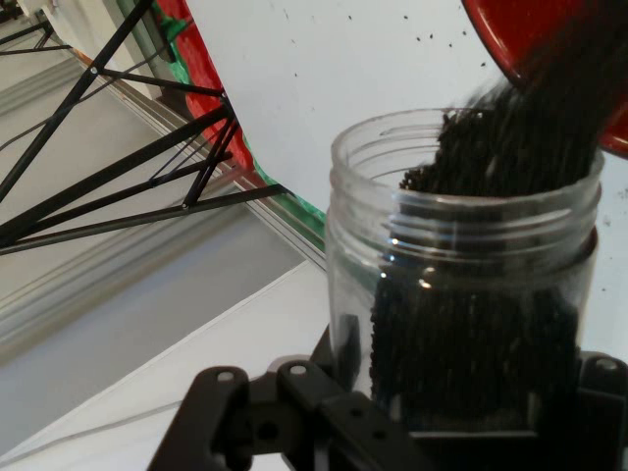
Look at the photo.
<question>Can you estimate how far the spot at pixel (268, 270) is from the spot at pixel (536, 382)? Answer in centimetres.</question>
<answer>91.7</answer>
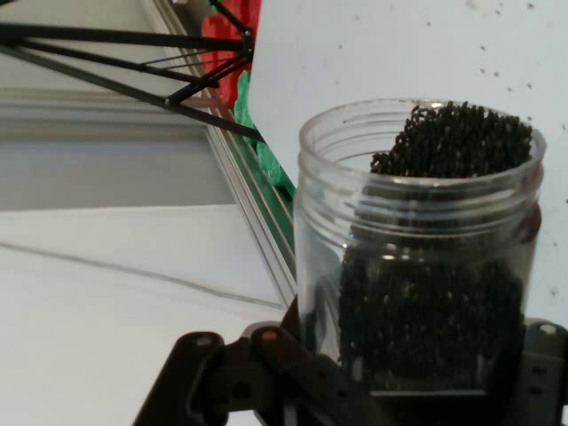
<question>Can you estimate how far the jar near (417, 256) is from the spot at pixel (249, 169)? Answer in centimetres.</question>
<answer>86.1</answer>
